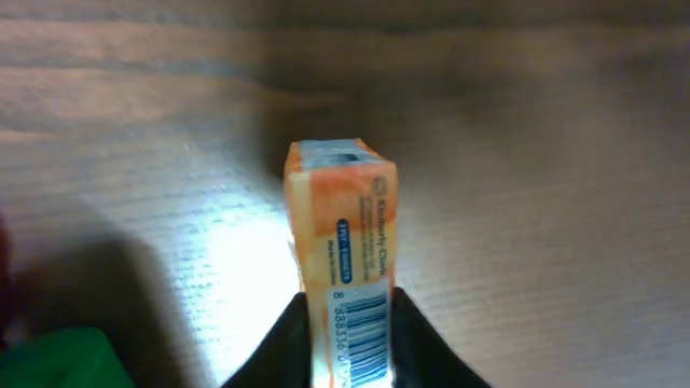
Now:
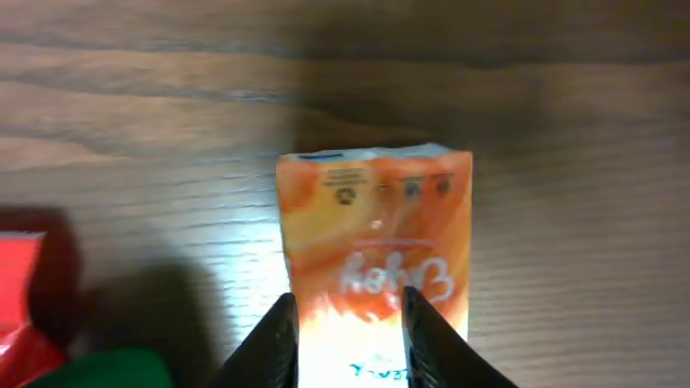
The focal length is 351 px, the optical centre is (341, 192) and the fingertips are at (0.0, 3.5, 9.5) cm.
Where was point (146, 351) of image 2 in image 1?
[88, 330]
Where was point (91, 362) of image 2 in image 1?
[27, 347]
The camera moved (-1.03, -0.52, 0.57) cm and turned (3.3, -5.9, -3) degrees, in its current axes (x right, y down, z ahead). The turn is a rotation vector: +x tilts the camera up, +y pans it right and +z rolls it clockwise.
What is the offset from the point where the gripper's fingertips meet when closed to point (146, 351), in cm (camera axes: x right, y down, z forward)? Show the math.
In image 1: (88, 330)
Lens distortion: small, but the shift is too small to rely on once the turn is undone
Depth by eye ~ 12.8 cm
Right of the camera = (x - centre x) * depth / focal length = (146 - 341) * 12.8 / 351 = -7.1 cm
Down from the camera = (y - centre y) * depth / focal length = (351 - 192) * 12.8 / 351 = 5.8 cm
Offset = (right, down, depth) - fingertips = (-7.1, 5.8, 12.8) - (0.0, 3.5, 9.5) = (-7.1, 2.3, 3.3) cm
Is that point where the fingertips would close? no
